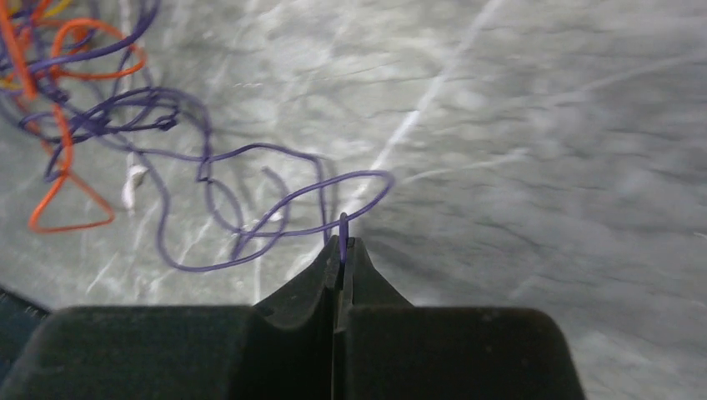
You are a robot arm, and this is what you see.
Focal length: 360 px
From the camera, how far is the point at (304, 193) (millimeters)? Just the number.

160

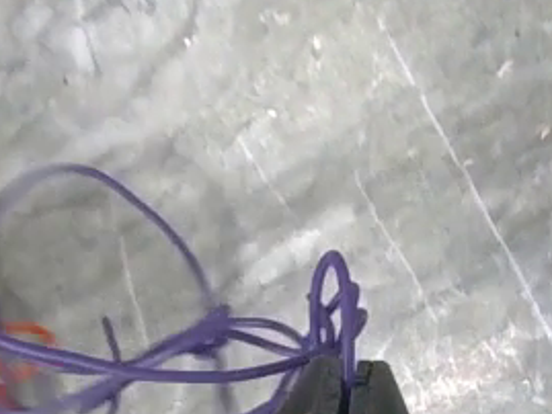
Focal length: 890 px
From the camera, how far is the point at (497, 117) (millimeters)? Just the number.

191

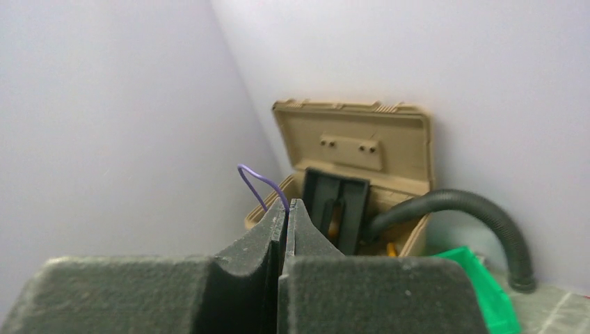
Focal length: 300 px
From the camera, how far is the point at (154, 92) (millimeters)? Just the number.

733

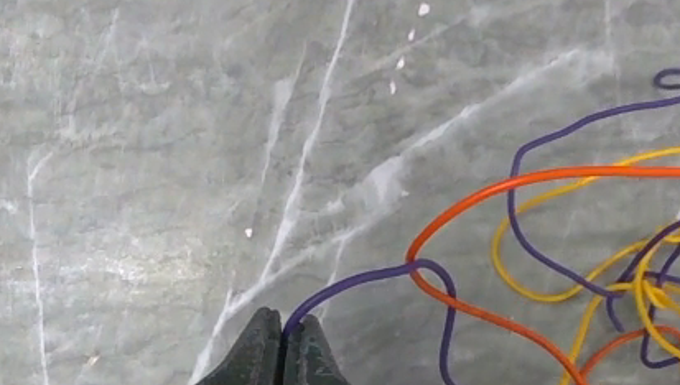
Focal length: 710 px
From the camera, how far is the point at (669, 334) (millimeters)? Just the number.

236

